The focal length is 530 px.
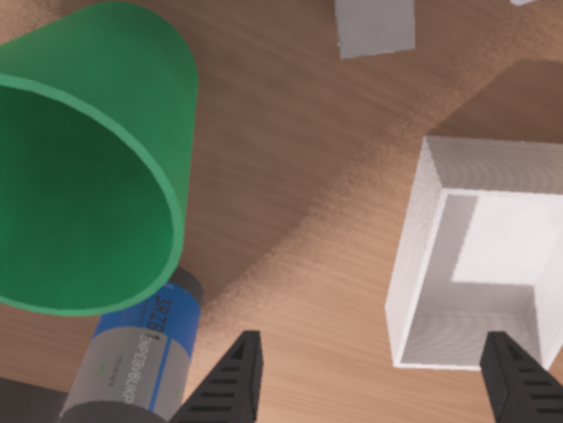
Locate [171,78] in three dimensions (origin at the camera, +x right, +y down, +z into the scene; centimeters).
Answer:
(-3.9, -4.7, 19.5)

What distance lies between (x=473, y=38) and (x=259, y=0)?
9.4 cm

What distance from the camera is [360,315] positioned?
338 millimetres

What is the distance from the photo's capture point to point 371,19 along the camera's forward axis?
186 millimetres

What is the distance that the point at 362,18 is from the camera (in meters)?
0.186

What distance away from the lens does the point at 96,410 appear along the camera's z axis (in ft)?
0.773

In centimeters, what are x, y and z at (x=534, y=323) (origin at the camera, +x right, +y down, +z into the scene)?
(15.4, 6.8, 30.7)

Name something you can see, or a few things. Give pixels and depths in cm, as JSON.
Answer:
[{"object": "cup", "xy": [49, 166], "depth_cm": 22.4}, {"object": "bottle", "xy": [120, 399], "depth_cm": 24.1}, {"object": "tray", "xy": [503, 247], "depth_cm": 29.5}]

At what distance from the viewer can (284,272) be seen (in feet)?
1.043

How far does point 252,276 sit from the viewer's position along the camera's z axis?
1.053 feet

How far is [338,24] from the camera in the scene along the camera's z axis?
0.188 metres

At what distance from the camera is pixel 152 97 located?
0.558 ft
